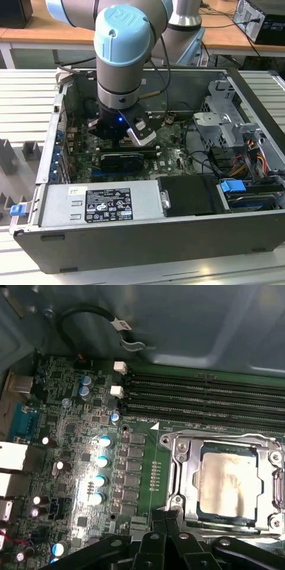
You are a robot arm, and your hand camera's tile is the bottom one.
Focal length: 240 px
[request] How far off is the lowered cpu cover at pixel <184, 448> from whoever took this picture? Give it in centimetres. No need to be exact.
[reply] I'd say 17 centimetres.
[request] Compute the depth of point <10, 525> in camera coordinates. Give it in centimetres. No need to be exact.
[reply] Estimated at 16 centimetres.
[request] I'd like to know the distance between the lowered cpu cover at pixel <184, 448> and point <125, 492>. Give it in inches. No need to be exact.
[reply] I get 2 inches.
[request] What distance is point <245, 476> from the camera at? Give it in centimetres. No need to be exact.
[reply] Maybe 16 centimetres.
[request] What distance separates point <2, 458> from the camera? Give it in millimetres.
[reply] I'd say 152 millimetres.
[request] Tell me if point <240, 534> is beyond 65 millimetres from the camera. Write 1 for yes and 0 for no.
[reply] 1
